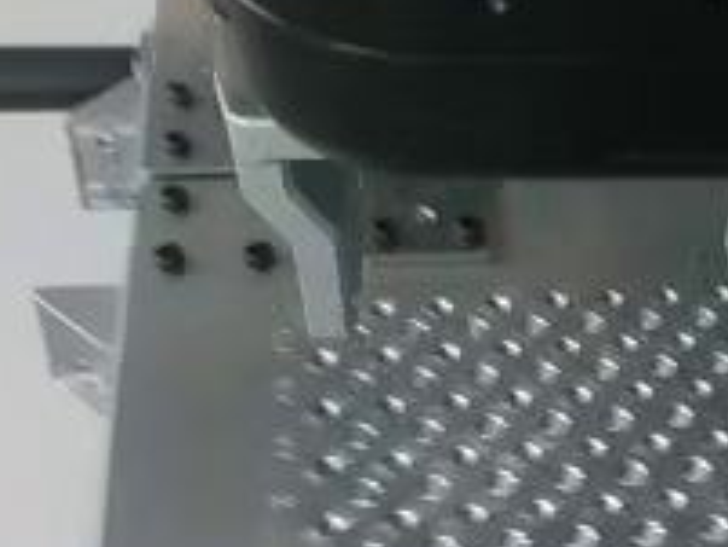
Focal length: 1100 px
[request] How far off is the spot at pixel (x=501, y=490) from whoever took this picture? [millimetres]
[reply] The camera is separated from the spot at pixel (x=501, y=490) by 323 millimetres.
[request] I'd like the distance from the camera to the small metal bracket @ (x=114, y=139). [millimetres]
[reply] The range from the camera to the small metal bracket @ (x=114, y=139) is 452 millimetres.
[request] The spot at pixel (x=400, y=353) is how far from the camera? [millimetres]
[reply] The distance from the camera to the spot at pixel (x=400, y=353) comes out to 356 millimetres.
[request] Range to the spot at pixel (x=722, y=211)? [millimetres]
[reply] The spot at pixel (x=722, y=211) appears at a camera distance of 406 millimetres.
[request] For this image, determine the depth of the spot at pixel (x=287, y=291). [millimetres]
[reply] The z-distance from the camera to the spot at pixel (x=287, y=291) is 372 millimetres.
[request] In this picture, how far from the camera is the spot at pixel (x=16, y=461)? [millimetres]
[reply] From the viewpoint of this photo, the spot at pixel (x=16, y=461) is 357 millimetres away.
